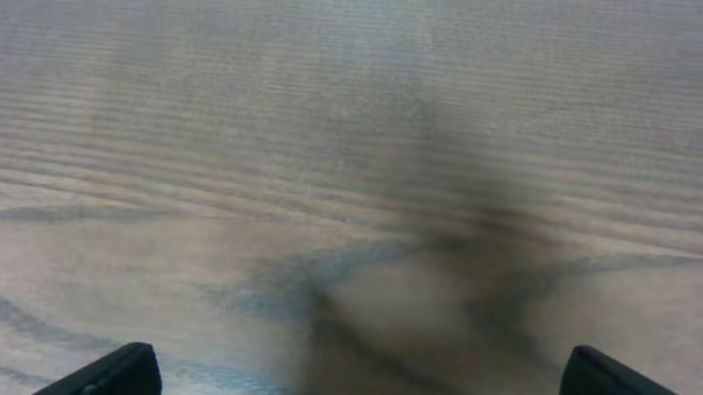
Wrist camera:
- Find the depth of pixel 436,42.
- about 25.7 cm
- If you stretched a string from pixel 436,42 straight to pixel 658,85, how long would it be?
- about 12.2 cm
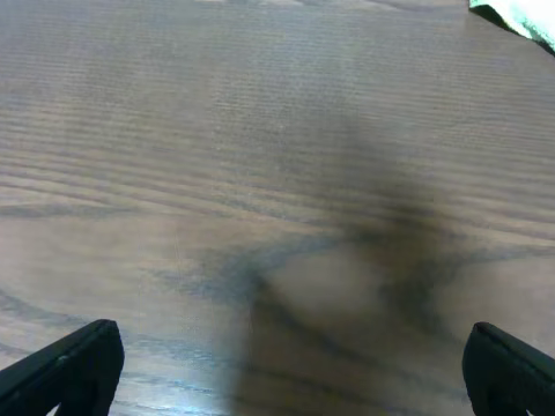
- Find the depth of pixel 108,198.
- about 22.4 cm
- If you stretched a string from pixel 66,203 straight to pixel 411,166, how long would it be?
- about 20.5 cm
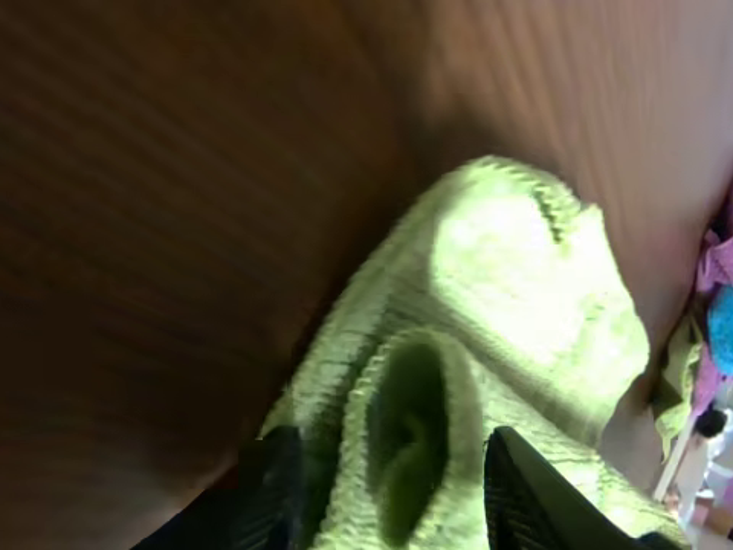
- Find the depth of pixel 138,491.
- about 8.6 cm
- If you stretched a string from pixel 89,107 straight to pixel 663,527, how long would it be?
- about 34.0 cm
